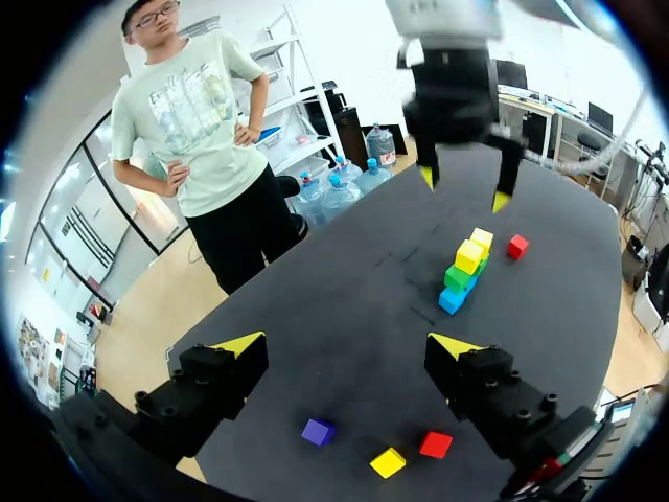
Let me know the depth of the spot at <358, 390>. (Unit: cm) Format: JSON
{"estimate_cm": 26.3}
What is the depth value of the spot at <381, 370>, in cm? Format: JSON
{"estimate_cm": 27.4}
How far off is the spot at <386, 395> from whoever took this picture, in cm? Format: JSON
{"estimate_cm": 24.8}
